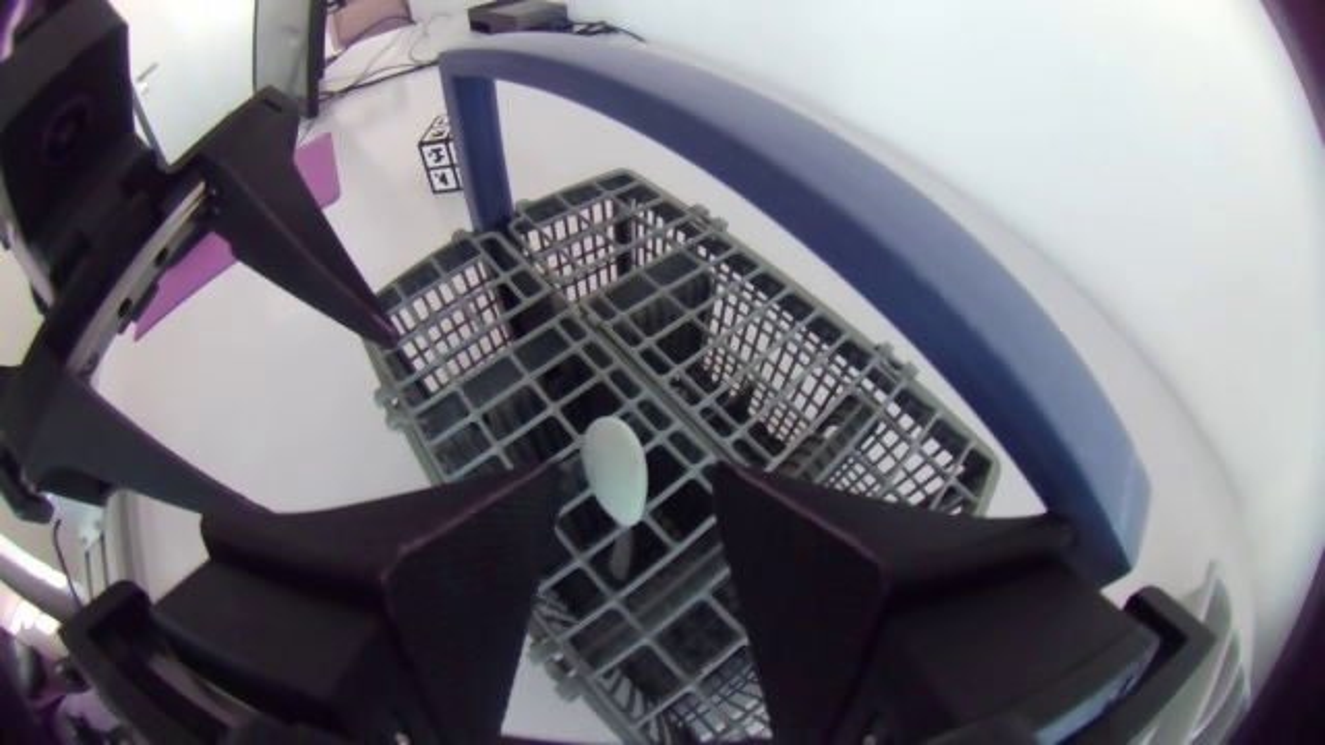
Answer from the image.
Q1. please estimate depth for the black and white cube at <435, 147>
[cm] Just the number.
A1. 37.9

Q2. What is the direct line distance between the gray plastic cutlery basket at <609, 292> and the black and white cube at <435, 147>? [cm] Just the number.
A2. 32.0

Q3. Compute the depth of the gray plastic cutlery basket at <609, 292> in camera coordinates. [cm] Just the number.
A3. 17.3

